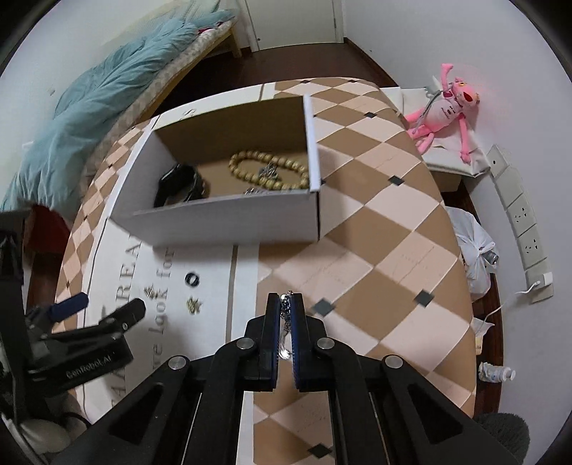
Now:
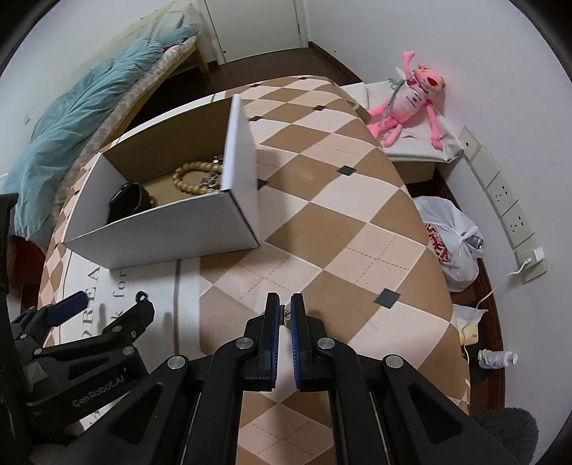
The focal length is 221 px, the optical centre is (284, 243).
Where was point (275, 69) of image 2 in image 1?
[309, 62]
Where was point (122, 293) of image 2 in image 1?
[168, 273]
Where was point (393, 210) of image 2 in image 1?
[433, 222]
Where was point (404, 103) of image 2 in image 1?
[438, 113]
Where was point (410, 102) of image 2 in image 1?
[444, 113]
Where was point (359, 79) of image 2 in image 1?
[395, 83]
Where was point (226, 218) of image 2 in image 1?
[303, 214]
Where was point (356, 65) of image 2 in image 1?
[392, 67]
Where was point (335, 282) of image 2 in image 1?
[382, 280]
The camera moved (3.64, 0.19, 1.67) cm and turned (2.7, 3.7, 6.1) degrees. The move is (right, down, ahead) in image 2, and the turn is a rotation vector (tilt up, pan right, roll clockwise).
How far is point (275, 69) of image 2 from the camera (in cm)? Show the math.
In image 1: (309, 62)
Lens distortion: too large to triangulate
Depth by eye ≈ 133.1 cm
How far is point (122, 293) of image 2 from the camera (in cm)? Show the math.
In image 1: (168, 273)
Lens distortion: too large to triangulate
Depth by eye ≈ 17.2 cm
